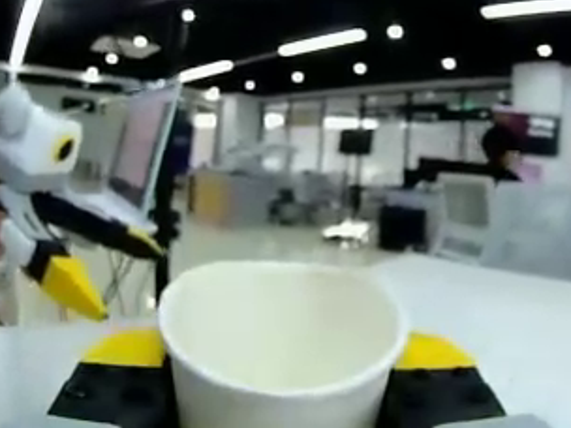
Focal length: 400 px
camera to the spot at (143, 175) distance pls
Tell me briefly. About 2.1 feet from the camera.
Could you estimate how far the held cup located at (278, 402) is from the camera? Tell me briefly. The held cup located at (278, 402) sits about 0.2 feet away.
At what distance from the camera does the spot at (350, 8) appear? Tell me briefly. Roughly 12.8 feet from the viewpoint.
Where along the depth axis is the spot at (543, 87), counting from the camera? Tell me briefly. It's roughly 13.7 feet from the lens.
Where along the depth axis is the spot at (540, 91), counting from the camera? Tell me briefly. It's about 13.8 feet away.
